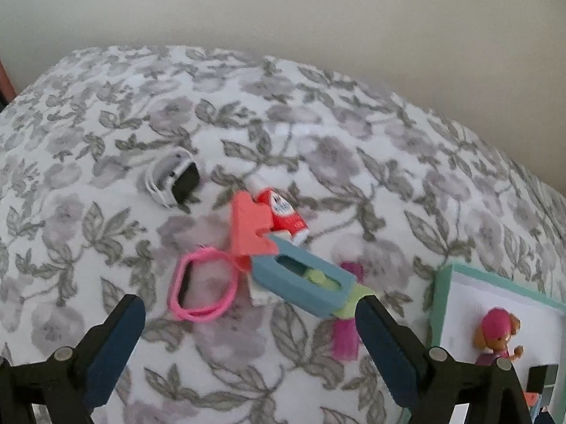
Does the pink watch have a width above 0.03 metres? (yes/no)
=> yes
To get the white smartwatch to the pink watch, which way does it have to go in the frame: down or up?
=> down
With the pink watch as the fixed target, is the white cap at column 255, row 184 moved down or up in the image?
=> down
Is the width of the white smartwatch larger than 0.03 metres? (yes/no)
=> yes
